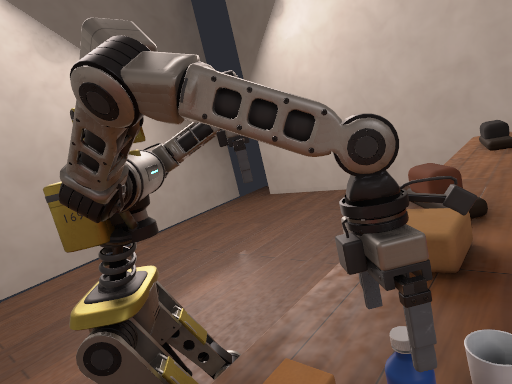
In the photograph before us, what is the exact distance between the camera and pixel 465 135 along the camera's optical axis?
3.949 meters

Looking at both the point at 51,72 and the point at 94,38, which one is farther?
the point at 51,72

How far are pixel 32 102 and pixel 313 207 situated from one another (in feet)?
12.467

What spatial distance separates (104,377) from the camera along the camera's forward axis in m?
0.751

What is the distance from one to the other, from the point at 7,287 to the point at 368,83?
5086 millimetres

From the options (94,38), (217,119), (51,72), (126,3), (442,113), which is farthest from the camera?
(126,3)

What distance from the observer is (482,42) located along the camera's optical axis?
3605 mm

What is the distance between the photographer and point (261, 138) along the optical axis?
1.128 ft

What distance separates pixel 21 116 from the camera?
407.6cm

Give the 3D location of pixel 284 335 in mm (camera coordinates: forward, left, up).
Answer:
(620, -52, -264)

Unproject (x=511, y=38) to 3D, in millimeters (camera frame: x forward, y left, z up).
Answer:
(3447, -2611, 1569)

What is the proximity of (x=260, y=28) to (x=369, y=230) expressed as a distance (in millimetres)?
5622

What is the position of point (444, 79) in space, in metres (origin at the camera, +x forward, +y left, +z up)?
(3.924, -2.193, 1.309)

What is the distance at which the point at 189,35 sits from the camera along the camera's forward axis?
6010mm

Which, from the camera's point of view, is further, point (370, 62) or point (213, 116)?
point (370, 62)

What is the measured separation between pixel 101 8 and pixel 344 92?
12.113 ft

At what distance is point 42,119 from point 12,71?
0.612m

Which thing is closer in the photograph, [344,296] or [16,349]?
[344,296]

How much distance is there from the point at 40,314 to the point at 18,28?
3388 mm

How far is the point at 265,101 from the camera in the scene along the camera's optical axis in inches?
13.58

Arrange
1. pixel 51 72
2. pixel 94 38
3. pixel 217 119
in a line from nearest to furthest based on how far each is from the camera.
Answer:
pixel 217 119 → pixel 94 38 → pixel 51 72

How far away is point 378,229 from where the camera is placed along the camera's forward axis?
0.334 meters

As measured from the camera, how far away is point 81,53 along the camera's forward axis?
0.689 meters
